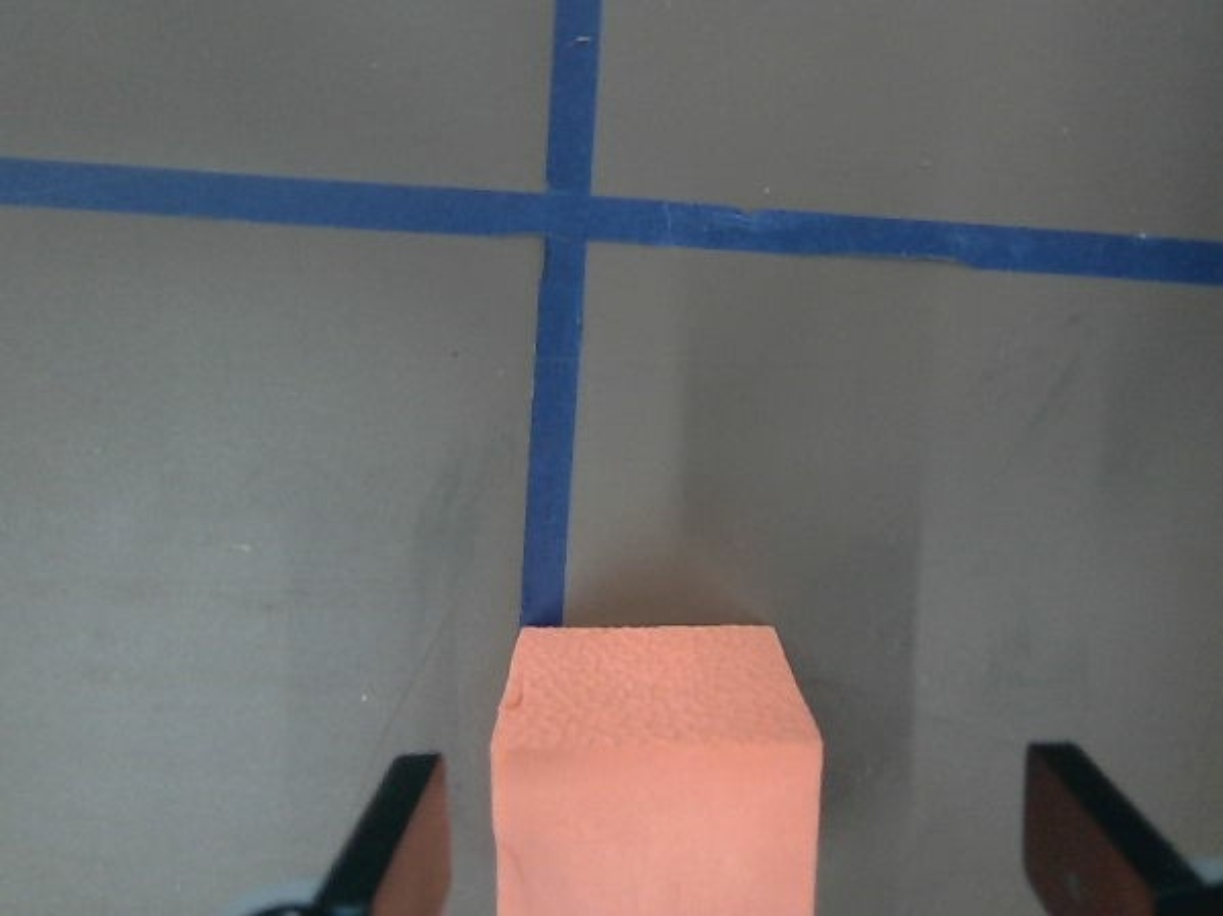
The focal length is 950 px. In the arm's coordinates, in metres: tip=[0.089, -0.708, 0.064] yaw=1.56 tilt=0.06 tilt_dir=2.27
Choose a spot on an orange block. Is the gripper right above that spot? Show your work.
Orange block: at (657, 751)
Where the gripper would land: (725, 754)
Offset right in the image ≈ -0.012 m
Offset up in the image ≈ 0.001 m
Image right, in the arm's axes = (cos(yaw), sin(yaw)) = (cos(1.56), sin(1.56)) = (0.011, 1.000)
Image up, in the arm's axes = (-sin(yaw), cos(yaw)) = (-1.000, 0.011)
Move = offset right × image right + offset up × image up = -0.012 × (0.011, 1.000) + 0.001 × (-1.000, 0.011) = (-0.001, -0.012) m
Target = tip + move = (0.089, -0.708) + (-0.001, -0.012) = (0.088, -0.720) m
Distance to move = √((-0.001)² + (-0.012)²) = 0.012 m
Lined up (within 0.02 m)? 0.012 < 0.02, so yes
